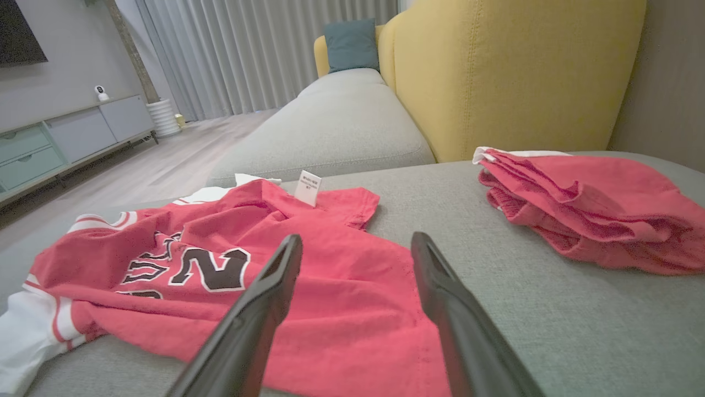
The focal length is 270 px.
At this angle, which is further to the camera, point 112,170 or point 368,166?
point 112,170

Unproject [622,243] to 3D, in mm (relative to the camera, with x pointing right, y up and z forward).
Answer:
(187, -16, 180)

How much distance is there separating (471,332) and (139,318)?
231 mm

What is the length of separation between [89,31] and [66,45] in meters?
0.329

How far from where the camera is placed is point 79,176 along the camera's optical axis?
2.183m

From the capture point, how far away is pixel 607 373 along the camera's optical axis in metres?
0.140

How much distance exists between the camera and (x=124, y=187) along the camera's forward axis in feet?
5.759

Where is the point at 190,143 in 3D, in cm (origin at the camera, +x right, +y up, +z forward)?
(-153.7, 73.7, 254.9)

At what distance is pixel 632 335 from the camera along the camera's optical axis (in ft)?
0.502

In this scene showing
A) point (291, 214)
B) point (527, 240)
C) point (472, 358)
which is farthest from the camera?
point (291, 214)

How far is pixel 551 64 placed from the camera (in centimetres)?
42.7

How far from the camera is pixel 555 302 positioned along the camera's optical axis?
0.584 ft

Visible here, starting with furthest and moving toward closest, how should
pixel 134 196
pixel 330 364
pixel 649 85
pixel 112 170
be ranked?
pixel 112 170
pixel 134 196
pixel 649 85
pixel 330 364

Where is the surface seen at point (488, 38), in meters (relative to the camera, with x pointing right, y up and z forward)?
(0.218, 0.292, 0.424)

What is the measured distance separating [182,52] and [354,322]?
4.302 meters

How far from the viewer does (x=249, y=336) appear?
0.068m

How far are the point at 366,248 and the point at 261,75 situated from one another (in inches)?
152.75

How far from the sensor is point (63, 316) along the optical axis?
0.208 metres

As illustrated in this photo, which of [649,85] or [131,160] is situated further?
[131,160]

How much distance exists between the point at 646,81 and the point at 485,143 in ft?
0.899

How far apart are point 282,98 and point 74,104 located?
2.080m

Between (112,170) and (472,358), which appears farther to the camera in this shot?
(112,170)

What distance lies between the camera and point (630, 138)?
470 mm
